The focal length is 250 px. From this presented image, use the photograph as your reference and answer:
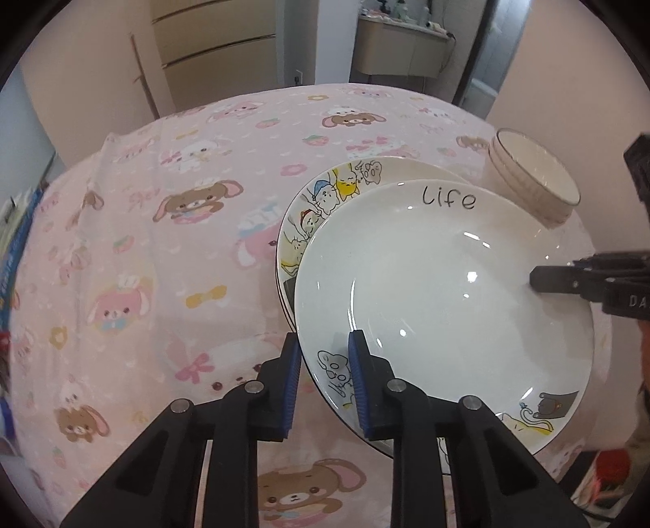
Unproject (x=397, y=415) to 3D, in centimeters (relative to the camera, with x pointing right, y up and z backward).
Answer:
(2.3, -4.5, -6.8)

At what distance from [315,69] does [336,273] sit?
1.442 m

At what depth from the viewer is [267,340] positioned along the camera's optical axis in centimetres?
16.5

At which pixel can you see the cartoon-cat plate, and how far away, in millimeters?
(333,195), 189 millimeters

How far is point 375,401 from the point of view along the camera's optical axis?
74mm

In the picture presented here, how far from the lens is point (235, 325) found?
0.168m

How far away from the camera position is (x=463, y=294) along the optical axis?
6.18 inches

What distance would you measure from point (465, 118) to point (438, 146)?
18.4 centimetres

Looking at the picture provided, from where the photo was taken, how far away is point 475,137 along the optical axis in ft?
1.073

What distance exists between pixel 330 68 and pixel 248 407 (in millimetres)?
1561

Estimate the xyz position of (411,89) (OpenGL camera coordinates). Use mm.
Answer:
(821, 1740, -1769)

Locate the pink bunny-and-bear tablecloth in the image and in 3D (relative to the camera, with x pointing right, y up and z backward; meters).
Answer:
(163, 228), at (-0.156, 0.045, -0.203)

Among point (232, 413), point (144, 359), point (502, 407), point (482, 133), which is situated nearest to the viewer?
point (232, 413)

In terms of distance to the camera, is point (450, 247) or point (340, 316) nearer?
point (340, 316)

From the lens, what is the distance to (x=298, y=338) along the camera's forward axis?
11.5cm

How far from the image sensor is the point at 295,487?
119mm

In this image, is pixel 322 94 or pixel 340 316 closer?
pixel 340 316

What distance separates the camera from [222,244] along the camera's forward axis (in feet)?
0.648

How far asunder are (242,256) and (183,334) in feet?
0.256
